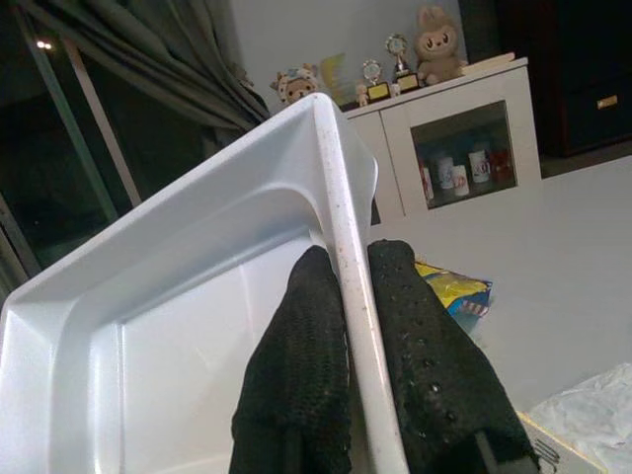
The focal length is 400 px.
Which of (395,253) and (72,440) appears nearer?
(395,253)

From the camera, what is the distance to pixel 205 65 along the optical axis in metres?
1.182

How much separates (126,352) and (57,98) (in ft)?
4.847

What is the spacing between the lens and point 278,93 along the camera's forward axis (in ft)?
3.840

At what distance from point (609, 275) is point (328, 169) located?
348 millimetres

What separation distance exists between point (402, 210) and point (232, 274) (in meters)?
0.925

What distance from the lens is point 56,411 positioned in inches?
6.45

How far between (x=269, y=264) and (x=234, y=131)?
1220 millimetres

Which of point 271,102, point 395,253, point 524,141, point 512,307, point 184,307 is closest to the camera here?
point 395,253

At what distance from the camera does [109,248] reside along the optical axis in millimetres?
137

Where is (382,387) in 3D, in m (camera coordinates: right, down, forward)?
(0.010, 0.024, 0.064)

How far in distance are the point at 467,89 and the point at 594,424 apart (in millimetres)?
910

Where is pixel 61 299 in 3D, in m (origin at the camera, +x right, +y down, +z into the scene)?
(-0.106, 0.026, 0.163)

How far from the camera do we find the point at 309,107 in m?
0.099

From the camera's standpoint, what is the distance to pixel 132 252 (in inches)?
5.40

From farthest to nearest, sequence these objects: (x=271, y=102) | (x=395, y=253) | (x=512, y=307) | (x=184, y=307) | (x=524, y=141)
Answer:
(x=271, y=102), (x=524, y=141), (x=512, y=307), (x=184, y=307), (x=395, y=253)

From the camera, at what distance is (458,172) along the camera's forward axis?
1048 millimetres

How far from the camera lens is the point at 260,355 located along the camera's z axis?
0.063 meters

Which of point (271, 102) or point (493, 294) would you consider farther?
point (271, 102)

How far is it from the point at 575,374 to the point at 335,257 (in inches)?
9.41

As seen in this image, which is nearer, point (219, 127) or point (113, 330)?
point (113, 330)

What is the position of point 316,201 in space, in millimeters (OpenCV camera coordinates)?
(-1, -10, 111)

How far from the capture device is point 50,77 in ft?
4.251
